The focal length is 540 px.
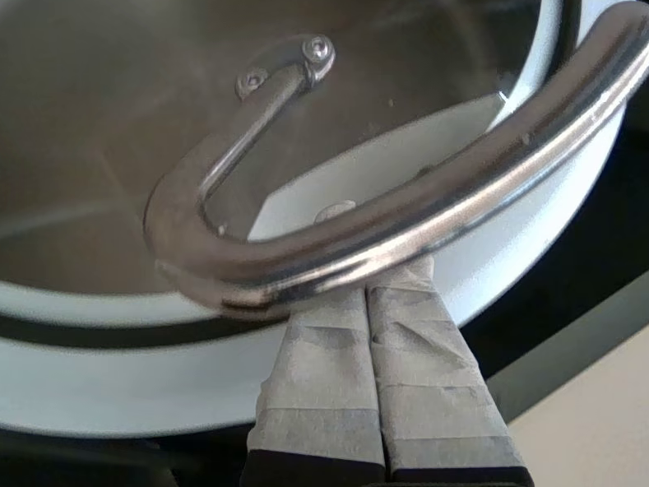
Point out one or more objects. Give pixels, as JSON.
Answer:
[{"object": "loop handle", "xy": [444, 187]}]

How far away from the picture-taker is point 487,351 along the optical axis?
0.263 meters

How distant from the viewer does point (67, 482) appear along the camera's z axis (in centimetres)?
23.4

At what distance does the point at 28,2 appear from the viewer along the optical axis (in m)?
0.294

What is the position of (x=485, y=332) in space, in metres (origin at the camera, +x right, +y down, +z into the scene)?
(0.081, 0.045, 0.268)

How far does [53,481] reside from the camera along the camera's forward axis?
23.4 cm

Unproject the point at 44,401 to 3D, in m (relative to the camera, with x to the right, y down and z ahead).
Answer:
(-0.073, 0.041, 0.135)

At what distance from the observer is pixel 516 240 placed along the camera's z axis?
152 mm

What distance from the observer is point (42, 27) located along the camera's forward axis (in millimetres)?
293

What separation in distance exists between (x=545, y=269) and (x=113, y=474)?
23.4cm

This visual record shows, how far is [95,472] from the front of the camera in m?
0.236

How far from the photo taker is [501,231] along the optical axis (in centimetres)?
15.4
